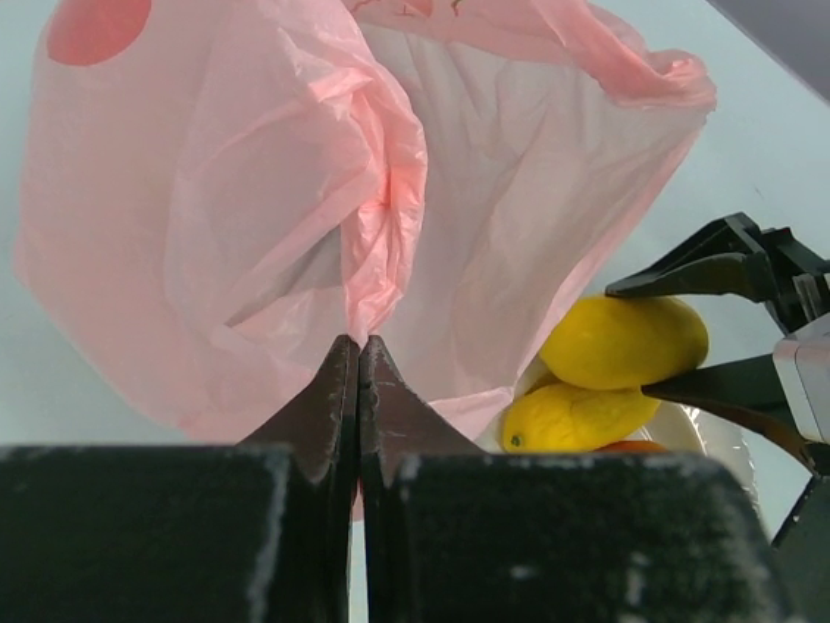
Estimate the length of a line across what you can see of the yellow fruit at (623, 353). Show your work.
Real size ≈ 5.4 cm
Endpoints: (623, 299), (623, 387)
Apparent size = 387 - 299 = 88 px
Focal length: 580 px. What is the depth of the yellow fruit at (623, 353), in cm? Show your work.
Distance from the camera = focal length · real size / apparent size = 580 · 5.4 / 88 = 35.6 cm
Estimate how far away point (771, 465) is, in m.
0.436
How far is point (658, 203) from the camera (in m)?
0.508
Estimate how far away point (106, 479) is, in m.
0.034
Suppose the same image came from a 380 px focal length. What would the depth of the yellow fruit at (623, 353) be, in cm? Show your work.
Distance from the camera = focal length · real size / apparent size = 380 · 5.4 / 88 = 23.3 cm
